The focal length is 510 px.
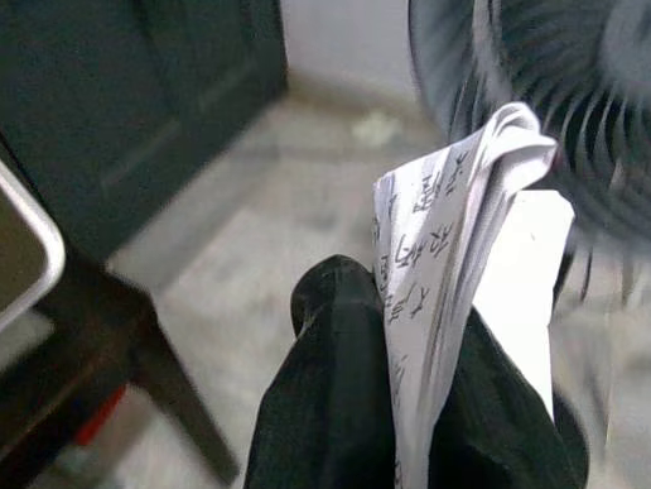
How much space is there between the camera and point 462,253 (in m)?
0.065

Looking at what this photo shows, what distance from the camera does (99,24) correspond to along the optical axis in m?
0.903

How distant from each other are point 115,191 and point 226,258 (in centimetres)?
25.2

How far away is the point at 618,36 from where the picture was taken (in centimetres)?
22.7

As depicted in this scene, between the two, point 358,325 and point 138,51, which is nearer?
point 358,325

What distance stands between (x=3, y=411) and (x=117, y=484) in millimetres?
453

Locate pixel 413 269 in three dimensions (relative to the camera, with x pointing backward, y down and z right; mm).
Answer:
(-72, 4, 12)

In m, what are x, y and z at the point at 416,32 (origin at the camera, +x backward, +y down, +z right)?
(-0.275, -0.113, 0.049)

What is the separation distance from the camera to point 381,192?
0.094m

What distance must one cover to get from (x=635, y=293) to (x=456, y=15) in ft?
2.720

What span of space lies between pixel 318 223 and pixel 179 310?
33.1 centimetres

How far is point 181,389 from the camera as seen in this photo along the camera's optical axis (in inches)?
22.78

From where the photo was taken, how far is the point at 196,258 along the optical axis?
1.052m

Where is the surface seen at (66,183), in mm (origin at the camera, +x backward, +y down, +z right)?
(-932, -107, -462)

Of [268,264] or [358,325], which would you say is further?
[268,264]

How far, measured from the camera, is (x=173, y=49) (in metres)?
1.053

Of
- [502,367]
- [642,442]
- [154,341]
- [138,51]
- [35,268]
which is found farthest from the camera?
[138,51]

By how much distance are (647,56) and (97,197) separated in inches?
37.85

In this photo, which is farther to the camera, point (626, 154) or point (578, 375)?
point (578, 375)

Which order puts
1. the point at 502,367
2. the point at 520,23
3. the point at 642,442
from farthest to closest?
the point at 642,442, the point at 520,23, the point at 502,367

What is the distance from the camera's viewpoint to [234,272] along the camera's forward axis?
40.12 inches

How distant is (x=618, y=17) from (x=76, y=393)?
1.490 feet

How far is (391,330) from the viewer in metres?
0.069
